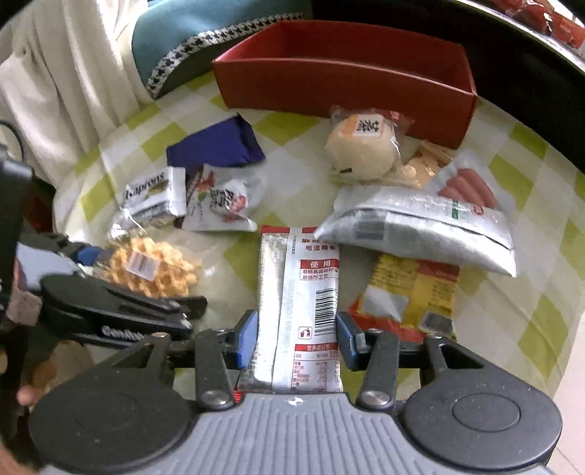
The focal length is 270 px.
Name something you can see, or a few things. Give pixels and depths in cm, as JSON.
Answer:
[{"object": "bun pack", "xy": [362, 150], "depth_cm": 19.3}, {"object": "sausage bag", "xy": [421, 223], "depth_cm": 15.9}, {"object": "yellow packet", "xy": [410, 292], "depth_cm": 16.1}, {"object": "red box", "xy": [347, 84], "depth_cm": 22.1}, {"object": "cushioned chair", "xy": [176, 40], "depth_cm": 26.9}]

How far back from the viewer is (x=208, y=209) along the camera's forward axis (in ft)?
0.758

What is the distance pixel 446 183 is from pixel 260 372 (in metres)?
0.203

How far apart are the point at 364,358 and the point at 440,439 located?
0.056 m

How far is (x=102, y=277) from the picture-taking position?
189mm

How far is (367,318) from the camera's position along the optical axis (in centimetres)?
16.8

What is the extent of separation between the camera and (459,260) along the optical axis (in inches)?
5.65

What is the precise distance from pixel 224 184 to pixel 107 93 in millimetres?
287

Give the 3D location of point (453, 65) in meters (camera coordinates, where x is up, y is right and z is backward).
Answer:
(0.267, 0.223, -0.268)

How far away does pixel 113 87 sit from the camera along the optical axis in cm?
27.9

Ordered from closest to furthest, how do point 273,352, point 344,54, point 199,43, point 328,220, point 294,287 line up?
point 273,352 → point 294,287 → point 328,220 → point 199,43 → point 344,54

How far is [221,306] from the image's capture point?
0.654 feet

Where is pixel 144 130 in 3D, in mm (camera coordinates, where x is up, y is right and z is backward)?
(176, -214, -316)

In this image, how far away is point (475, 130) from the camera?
0.796 ft

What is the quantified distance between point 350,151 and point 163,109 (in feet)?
1.016

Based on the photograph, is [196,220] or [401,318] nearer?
[401,318]

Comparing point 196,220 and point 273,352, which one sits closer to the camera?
point 273,352

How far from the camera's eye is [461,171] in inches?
7.81
